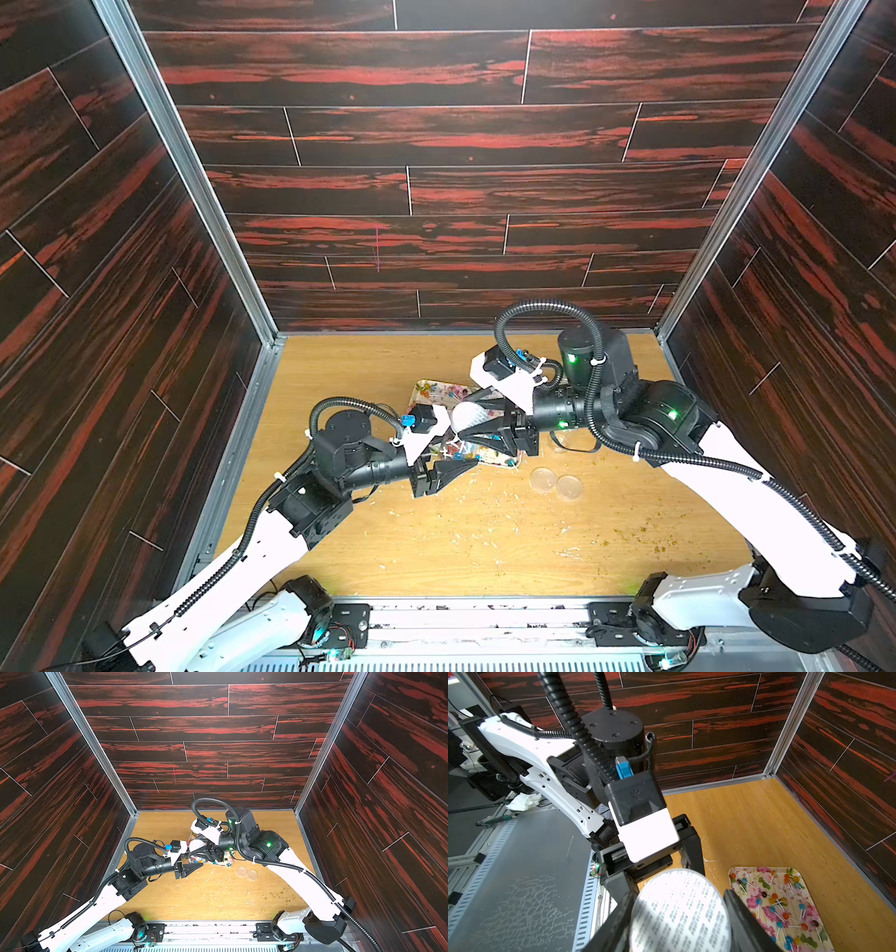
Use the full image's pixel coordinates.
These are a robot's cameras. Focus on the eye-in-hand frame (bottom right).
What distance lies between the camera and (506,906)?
0.466 m

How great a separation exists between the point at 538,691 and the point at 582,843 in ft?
1.515

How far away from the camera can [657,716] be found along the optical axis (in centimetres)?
55.9

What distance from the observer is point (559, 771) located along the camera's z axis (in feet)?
0.766

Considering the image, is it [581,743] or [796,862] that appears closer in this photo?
[581,743]

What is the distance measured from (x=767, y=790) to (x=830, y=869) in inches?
13.75

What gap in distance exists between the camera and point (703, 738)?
647mm

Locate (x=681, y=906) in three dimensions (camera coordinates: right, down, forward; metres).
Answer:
(0.004, 0.050, 0.087)

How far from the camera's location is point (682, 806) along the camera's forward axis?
0.680 m

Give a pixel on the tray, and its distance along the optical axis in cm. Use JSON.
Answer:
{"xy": [791, 896], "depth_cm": 44.3}

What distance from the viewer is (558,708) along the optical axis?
8.9 centimetres

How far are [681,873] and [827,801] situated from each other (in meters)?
0.729

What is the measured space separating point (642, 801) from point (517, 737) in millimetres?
294

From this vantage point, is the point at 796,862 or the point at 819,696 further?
the point at 819,696

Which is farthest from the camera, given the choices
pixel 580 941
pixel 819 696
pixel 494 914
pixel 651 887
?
pixel 819 696

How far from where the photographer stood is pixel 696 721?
0.592 metres

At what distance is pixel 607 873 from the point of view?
159 millimetres

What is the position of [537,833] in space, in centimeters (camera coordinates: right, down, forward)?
(-55.0, 8.4, 62.4)
